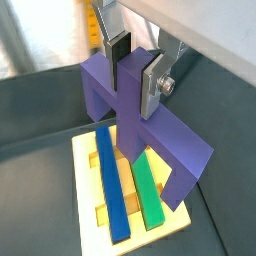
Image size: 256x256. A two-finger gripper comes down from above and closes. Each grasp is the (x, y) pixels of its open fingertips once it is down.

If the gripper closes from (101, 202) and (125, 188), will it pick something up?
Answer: Yes

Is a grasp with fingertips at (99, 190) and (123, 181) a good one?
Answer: Yes

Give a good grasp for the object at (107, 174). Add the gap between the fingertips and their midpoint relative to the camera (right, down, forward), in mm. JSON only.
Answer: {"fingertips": [[98, 183], [122, 175]], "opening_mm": 58, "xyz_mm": [-33, 89, 361]}

